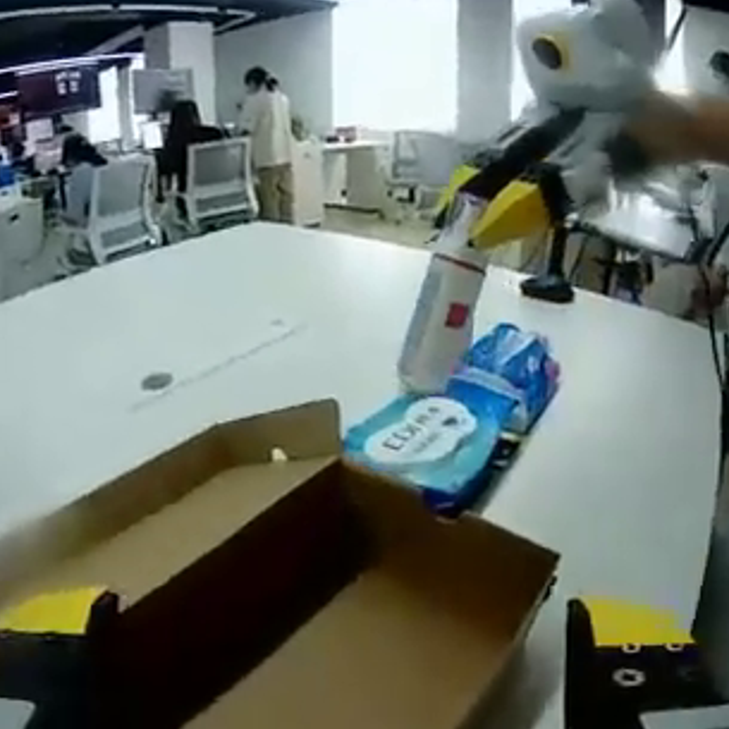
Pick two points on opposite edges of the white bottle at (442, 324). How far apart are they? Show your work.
Actual size: about 11.9 cm
Edge pixels: (421, 392), (481, 201)
Size in the image = sqrt((481 - 421)^2 + (392 - 201)^2) = 200 px
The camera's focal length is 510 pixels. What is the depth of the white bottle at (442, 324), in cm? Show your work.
Depth = focal length * actual size / size in the image = 510 * 11.9 / 200 = 30.3 cm
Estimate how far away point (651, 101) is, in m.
0.245
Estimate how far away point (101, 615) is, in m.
0.090
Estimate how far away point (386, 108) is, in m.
4.629
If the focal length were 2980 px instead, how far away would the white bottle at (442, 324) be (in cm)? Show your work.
Depth = focal length * actual size / size in the image = 2980 * 11.9 / 200 = 177.3 cm
